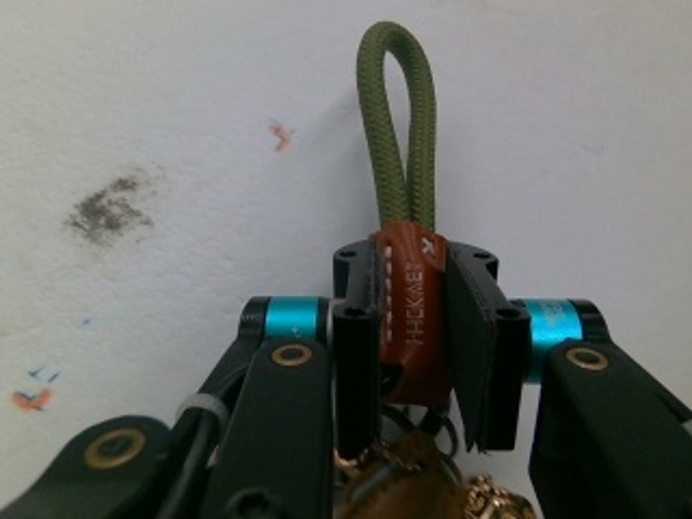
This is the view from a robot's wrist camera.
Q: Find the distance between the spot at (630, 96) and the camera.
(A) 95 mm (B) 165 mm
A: B
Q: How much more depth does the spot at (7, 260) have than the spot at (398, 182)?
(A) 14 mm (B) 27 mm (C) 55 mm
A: B
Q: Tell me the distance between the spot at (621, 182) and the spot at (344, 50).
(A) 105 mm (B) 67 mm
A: A
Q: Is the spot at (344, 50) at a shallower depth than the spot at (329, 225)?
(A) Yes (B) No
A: B
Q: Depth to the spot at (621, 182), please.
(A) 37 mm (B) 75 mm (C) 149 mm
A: C
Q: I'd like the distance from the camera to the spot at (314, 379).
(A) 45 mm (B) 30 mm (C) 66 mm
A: C
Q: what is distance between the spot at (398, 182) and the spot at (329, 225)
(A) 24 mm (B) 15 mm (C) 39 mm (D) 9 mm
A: C
